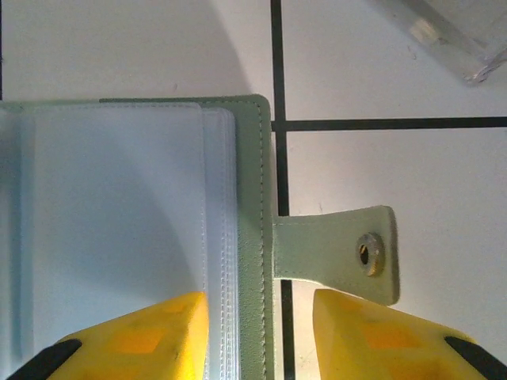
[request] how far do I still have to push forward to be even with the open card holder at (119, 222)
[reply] 21 millimeters ahead.
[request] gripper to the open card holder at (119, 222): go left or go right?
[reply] Left.
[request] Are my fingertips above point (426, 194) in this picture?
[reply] No.
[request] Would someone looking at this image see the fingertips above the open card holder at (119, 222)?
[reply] No.
